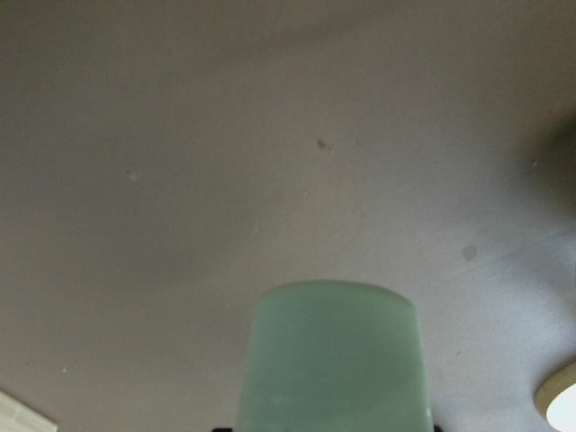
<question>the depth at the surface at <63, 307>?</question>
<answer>27.5 centimeters</answer>
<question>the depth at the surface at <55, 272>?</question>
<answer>25.2 centimeters</answer>
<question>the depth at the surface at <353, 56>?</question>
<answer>16.4 centimeters</answer>
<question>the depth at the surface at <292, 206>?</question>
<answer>21.6 centimeters</answer>
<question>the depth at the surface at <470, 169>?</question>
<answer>20.0 centimeters</answer>
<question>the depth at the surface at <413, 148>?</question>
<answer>19.2 centimeters</answer>
